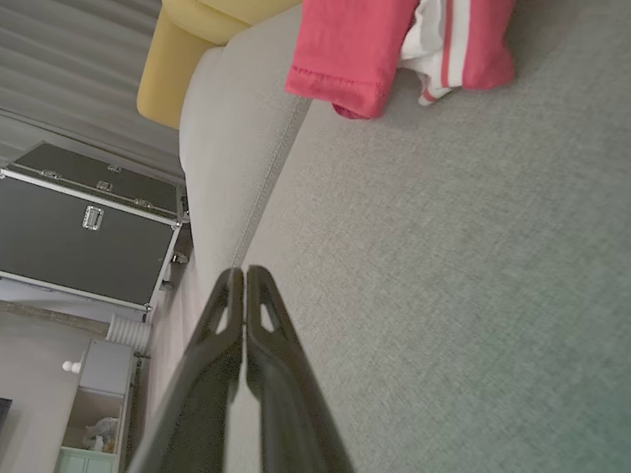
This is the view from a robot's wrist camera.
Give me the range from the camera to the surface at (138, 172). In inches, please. Approx. 129.8 in.
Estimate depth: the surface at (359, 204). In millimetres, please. Approx. 248 mm.
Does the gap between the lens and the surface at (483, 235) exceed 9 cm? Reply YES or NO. YES.
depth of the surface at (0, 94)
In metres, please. Approx. 2.928 m.
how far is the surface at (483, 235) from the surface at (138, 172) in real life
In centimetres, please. Approx. 352.8 cm.
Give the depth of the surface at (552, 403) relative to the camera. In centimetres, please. Approx. 13.4 cm.
